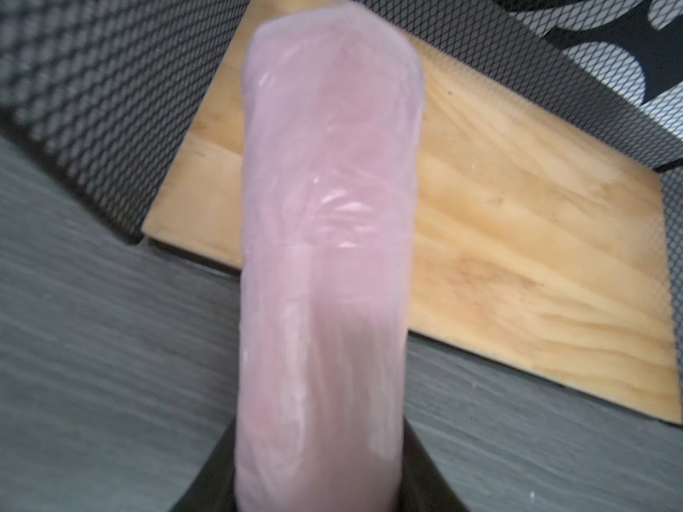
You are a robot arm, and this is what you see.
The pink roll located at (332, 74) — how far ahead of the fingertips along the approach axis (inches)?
0.7 inches
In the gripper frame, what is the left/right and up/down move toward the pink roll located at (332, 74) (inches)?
right: 0.2 inches and up: 3.6 inches
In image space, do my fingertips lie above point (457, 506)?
yes
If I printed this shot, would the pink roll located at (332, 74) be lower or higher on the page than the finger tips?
higher
